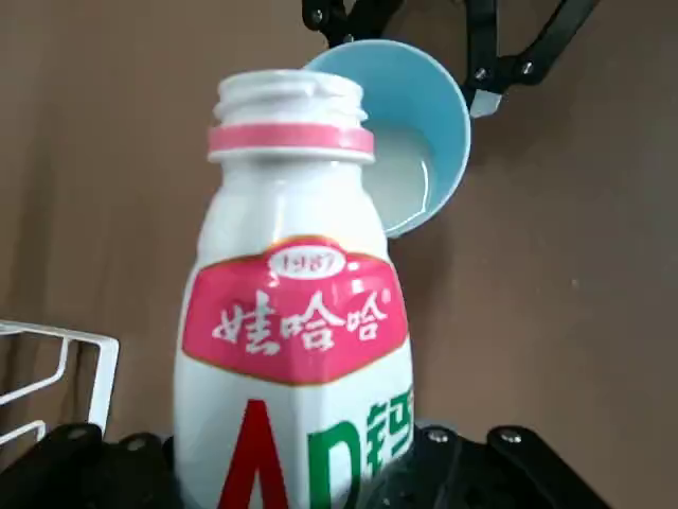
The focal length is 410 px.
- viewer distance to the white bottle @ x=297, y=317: 8 centimetres.
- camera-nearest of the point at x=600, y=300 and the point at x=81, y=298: The point at x=600, y=300.
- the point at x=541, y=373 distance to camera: 22 centimetres.
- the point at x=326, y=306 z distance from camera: 8 centimetres.
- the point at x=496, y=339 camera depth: 22 centimetres.
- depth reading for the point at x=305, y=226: 9 centimetres.
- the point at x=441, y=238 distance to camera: 23 centimetres.
